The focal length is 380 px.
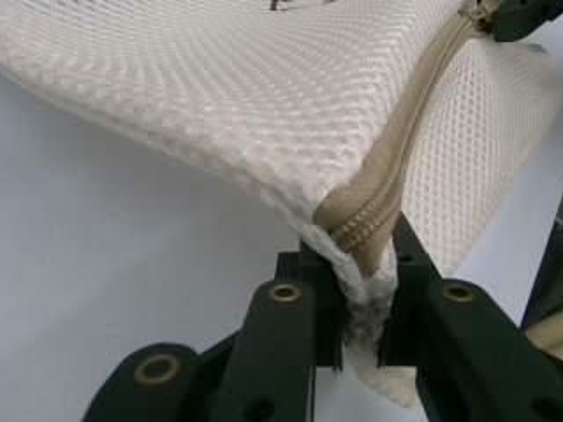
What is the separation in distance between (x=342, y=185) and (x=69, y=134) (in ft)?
0.347

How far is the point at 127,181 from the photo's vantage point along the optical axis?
13.0 centimetres

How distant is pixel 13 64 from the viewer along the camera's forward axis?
0.097 metres

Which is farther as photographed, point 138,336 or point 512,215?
point 512,215

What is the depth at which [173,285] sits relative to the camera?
0.118 m

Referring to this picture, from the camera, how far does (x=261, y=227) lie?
0.127 m

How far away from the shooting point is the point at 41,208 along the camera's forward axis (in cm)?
12.0

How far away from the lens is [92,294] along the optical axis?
0.111m

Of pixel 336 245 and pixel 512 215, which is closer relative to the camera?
pixel 336 245

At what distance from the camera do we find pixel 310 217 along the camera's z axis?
2.84 inches

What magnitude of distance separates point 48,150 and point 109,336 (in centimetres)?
6.6

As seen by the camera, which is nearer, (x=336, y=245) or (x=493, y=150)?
(x=336, y=245)

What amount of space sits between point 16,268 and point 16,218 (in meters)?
0.016

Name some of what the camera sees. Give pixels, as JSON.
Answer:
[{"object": "tan zipper", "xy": [394, 166]}]

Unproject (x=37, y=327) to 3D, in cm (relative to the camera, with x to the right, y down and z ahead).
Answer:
(-6.3, 3.0, 10.3)

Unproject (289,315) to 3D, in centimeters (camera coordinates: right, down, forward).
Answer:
(0.1, 1.7, 6.3)

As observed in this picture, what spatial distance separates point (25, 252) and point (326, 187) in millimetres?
92

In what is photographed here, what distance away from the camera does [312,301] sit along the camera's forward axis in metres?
0.066
